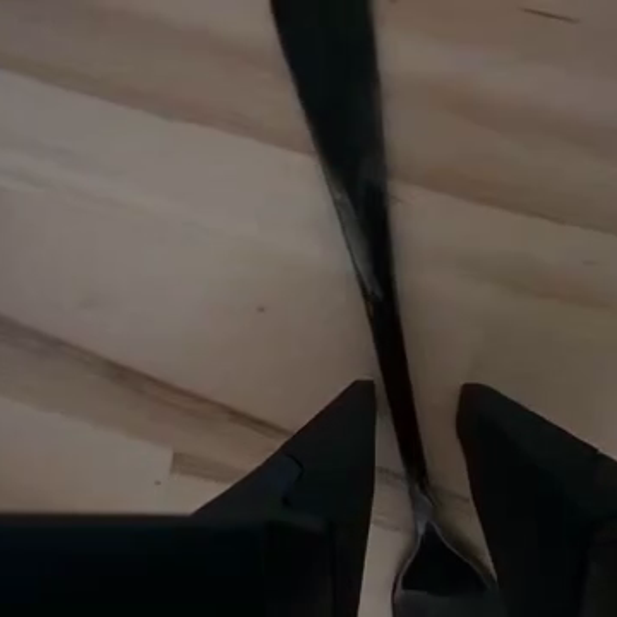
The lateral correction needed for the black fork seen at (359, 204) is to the left.
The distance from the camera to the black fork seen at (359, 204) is 0.10 m.
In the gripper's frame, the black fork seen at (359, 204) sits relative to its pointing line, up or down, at 0.04 m up.
